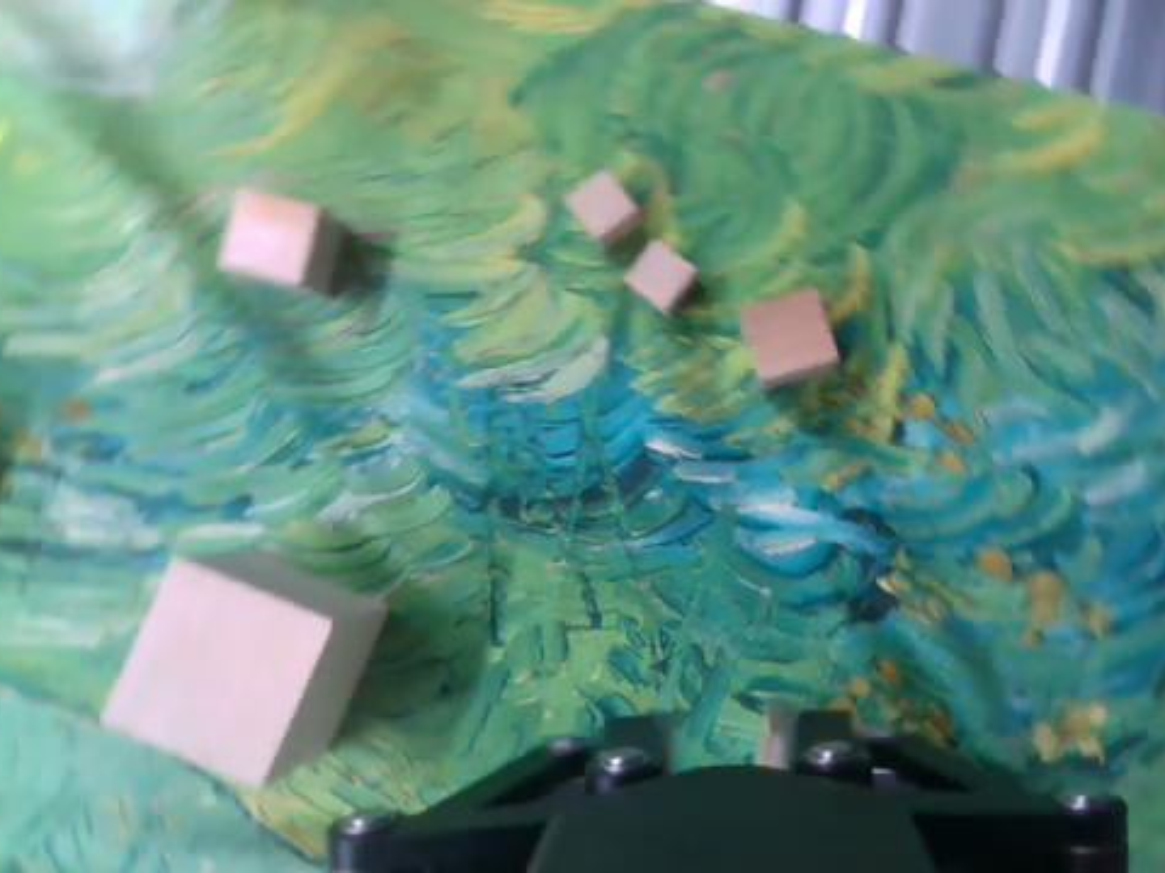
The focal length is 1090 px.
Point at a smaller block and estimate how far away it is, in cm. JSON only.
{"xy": [661, 277], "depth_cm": 41.5}
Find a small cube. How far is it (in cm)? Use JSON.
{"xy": [785, 326], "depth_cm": 40.4}
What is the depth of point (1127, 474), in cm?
42.9
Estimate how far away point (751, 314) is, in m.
0.41
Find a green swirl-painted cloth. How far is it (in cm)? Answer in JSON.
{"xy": [1110, 537], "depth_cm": 42.7}
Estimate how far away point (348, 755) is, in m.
0.42
